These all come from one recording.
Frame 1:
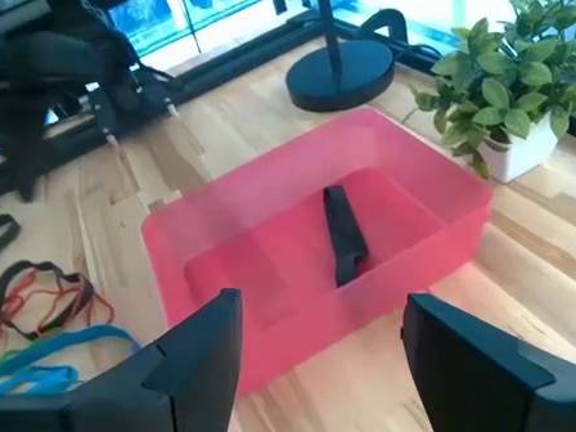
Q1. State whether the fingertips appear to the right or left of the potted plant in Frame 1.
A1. Left

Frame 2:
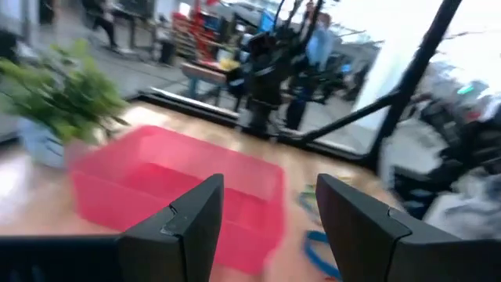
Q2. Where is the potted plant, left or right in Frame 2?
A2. Left

